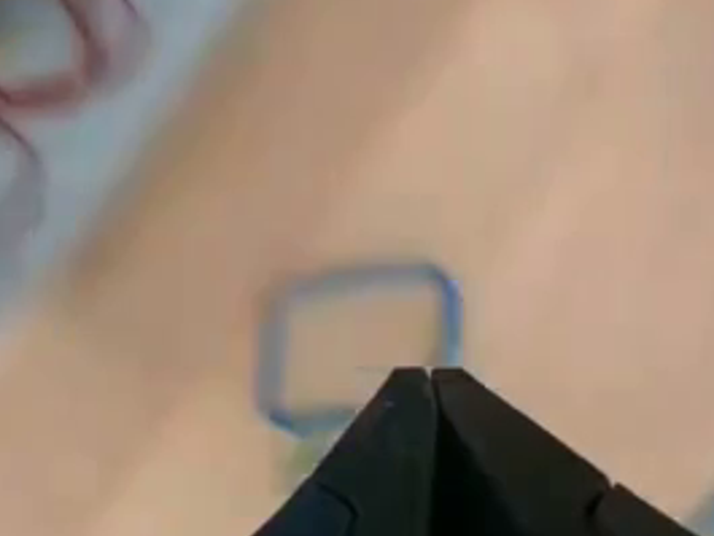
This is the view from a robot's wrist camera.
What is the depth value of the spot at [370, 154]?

The depth is 10.3 inches.

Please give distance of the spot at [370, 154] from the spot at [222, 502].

~4.5 inches

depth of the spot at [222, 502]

It's about 10.2 inches away.

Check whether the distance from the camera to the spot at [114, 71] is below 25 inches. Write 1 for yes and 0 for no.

1

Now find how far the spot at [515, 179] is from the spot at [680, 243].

2.2 inches

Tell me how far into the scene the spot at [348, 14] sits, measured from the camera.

10.3 inches or so.

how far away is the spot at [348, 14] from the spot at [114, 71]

Roughly 2.8 inches in a straight line.

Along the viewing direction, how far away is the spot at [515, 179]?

That's 10.5 inches.

